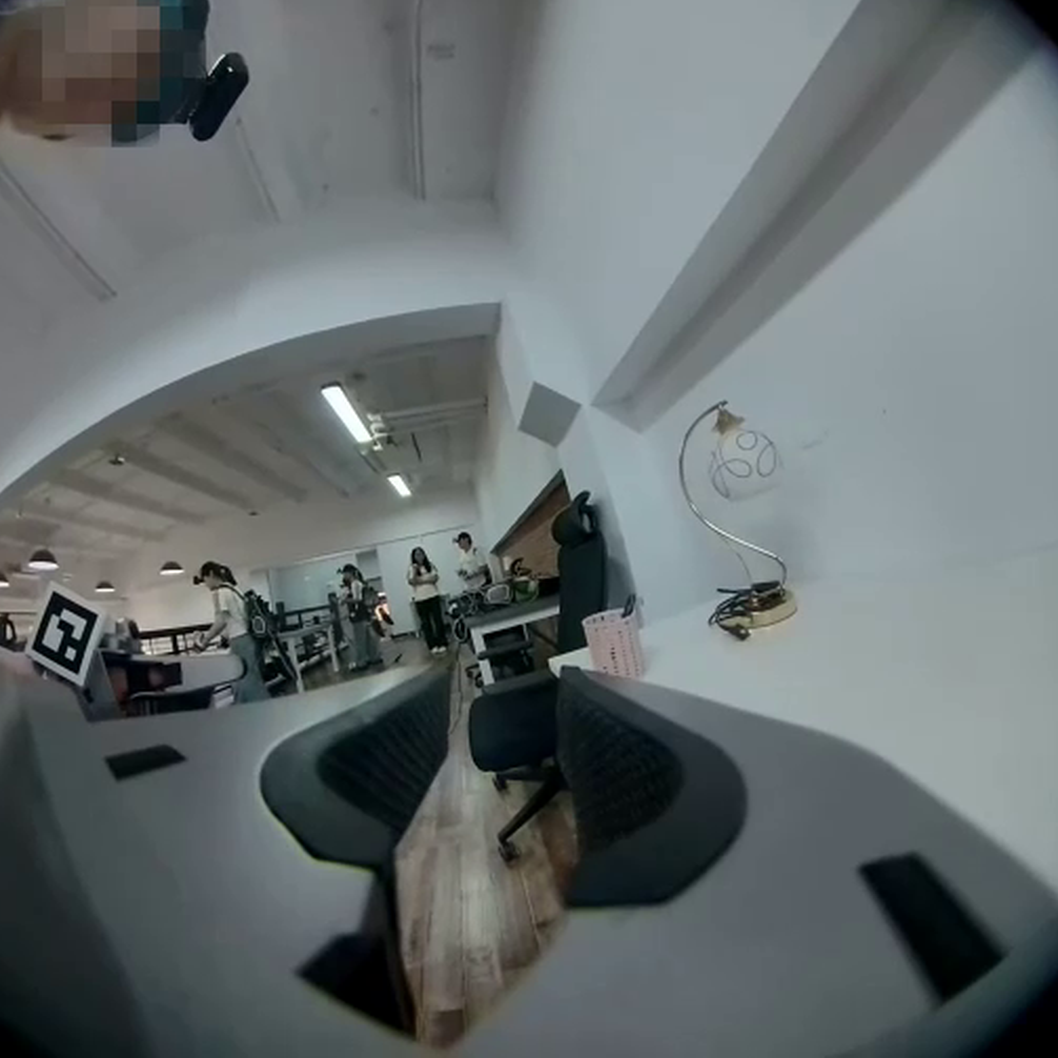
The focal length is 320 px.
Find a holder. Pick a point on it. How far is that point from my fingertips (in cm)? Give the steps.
Where the fingertips would meet: at (485, 662), depth ≈ 10.7 cm
Holder: at (615, 642), depth ≈ 44.4 cm
Ahead = object depth - fingertip depth = 44.4 - 10.7 = 33.7 cm
Right of the fingertips ≈ 17.2 cm
Down from the fingertips ≈ 14.2 cm
Total distance = √(ahead² + right² + down²) = √(33.7² + 17.2² + 14.2²) = 40.4 cm
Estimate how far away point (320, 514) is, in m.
4.841
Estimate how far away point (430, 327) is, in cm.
140.4
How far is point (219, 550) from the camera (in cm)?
451.1
